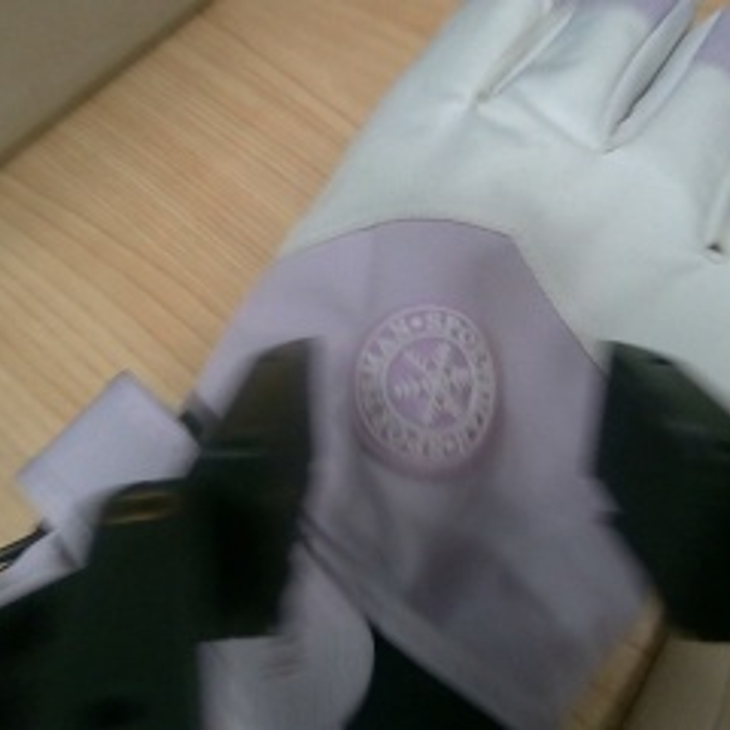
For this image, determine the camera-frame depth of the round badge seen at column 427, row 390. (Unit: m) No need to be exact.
0.09

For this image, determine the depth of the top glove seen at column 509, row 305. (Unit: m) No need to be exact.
0.10

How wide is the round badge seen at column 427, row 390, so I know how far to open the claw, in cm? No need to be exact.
2

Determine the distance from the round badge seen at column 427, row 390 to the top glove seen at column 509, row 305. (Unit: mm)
18

